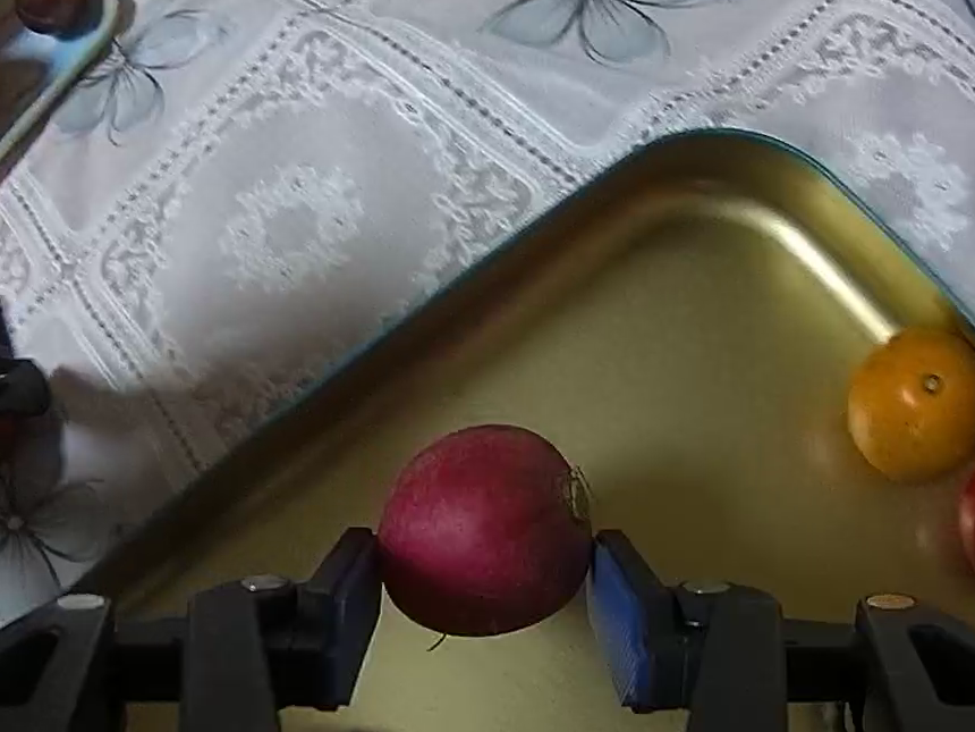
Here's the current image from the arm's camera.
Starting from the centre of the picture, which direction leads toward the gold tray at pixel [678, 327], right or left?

Right.

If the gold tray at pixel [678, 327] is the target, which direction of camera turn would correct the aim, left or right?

Right.

